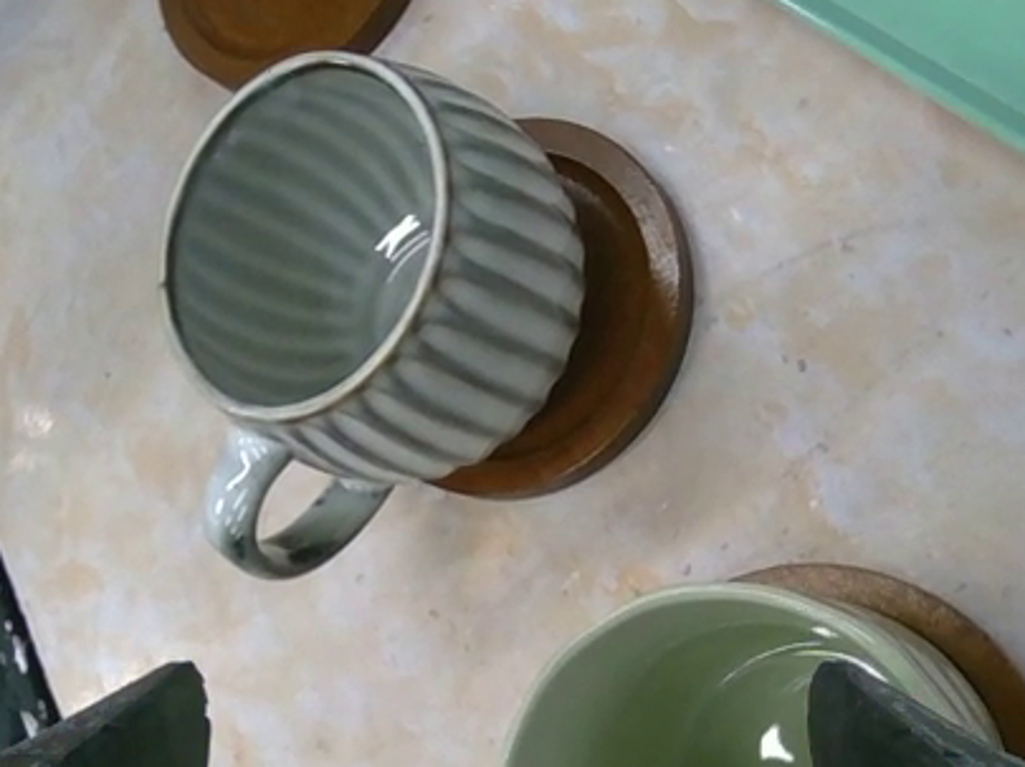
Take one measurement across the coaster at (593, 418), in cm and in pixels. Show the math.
Physical size ≈ 9.8 cm
Edges: (540, 495), (624, 151)
Size in the image = √((624 - 540)² + (495 - 151)²) = 354 px
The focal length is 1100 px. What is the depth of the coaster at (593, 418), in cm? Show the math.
Distance from the camera = focal length × physical size / size in the image = 1100 × 9.8 / 354 = 30.5 cm
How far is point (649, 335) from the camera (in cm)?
29.1
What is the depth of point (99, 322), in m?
0.398
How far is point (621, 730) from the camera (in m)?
0.233
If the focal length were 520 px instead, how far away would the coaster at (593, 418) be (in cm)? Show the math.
Distance from the camera = focal length × physical size / size in the image = 520 × 9.8 / 354 = 14.4 cm
